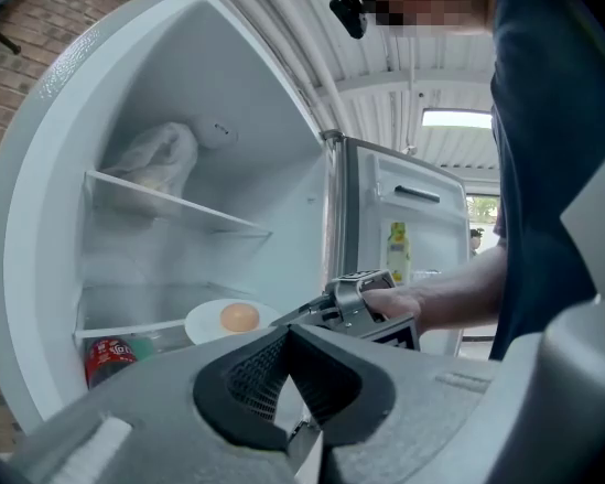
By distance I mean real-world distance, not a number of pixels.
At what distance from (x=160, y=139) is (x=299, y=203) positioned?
1.163 ft

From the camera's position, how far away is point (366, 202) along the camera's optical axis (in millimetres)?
376

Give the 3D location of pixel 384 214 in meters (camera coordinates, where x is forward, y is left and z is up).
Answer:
(0.363, -0.189, 0.064)

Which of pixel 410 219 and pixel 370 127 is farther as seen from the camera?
pixel 370 127

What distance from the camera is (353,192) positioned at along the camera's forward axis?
383 mm

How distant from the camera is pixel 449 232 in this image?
405 mm

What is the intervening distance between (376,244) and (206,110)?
463mm

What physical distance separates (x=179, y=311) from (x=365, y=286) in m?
0.562

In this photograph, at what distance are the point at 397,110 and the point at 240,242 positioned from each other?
91.03 inches

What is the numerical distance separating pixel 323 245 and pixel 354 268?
0.296ft

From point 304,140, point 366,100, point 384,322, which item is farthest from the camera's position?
point 366,100

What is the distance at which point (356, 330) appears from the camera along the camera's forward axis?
0.141 meters

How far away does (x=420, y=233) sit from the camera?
0.384 metres

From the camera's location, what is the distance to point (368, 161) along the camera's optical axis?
390mm

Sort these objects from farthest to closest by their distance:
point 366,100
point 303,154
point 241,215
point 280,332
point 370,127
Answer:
point 370,127
point 366,100
point 241,215
point 303,154
point 280,332

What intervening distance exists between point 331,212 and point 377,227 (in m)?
0.114

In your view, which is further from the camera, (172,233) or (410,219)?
(172,233)

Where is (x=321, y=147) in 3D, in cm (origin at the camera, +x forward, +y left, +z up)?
(40.7, -5.1, 25.1)

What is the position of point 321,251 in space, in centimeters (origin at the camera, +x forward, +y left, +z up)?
(39.6, -4.5, -2.4)

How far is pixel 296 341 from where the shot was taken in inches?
3.67

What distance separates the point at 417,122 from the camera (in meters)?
1.641

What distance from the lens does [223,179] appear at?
55.0 centimetres

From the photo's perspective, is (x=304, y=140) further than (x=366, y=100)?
No
